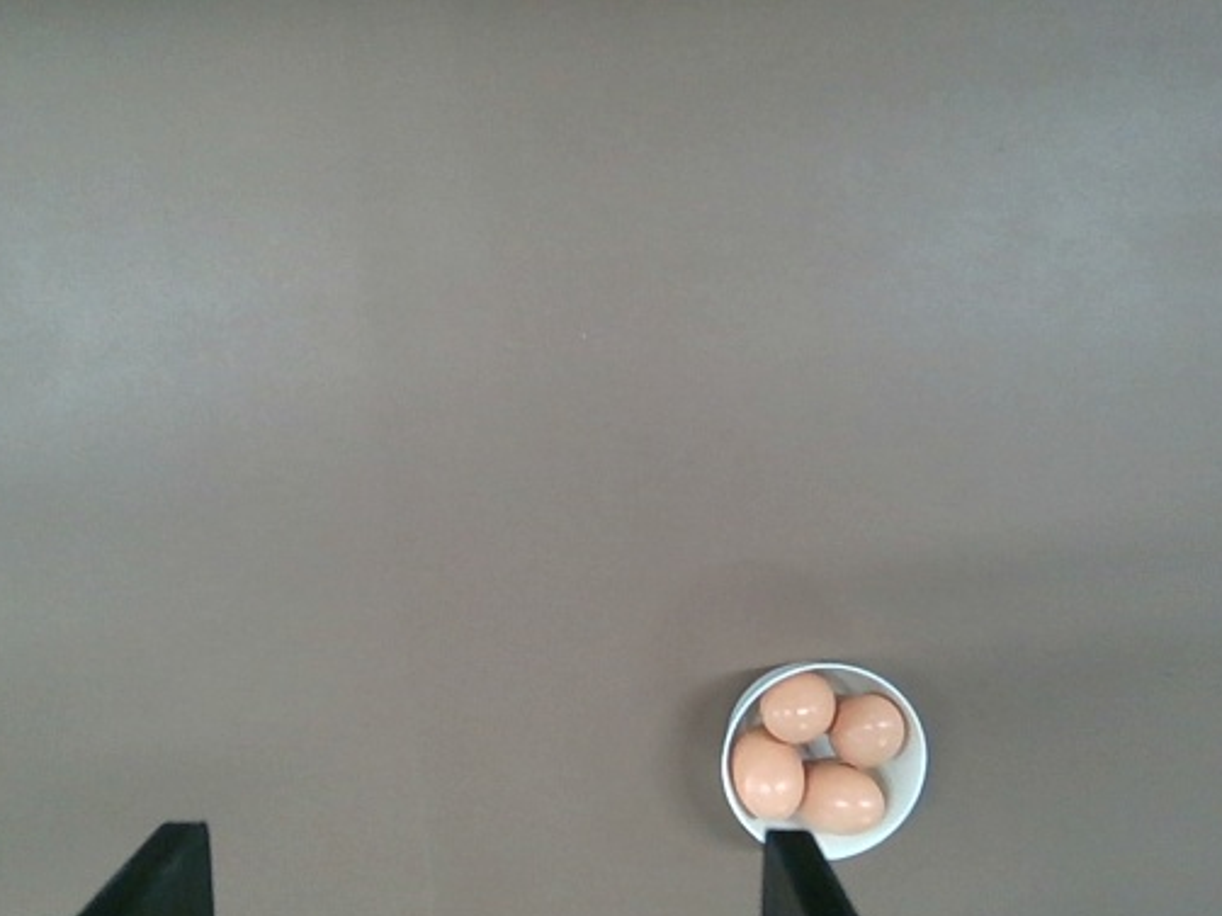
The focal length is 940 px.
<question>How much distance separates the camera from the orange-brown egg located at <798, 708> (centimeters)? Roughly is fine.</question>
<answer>53cm</answer>
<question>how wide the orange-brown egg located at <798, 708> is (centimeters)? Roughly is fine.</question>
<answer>4cm</answer>
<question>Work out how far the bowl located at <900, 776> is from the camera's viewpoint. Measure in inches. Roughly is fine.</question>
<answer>21in</answer>
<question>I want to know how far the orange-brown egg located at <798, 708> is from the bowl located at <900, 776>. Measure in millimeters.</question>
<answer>76mm</answer>
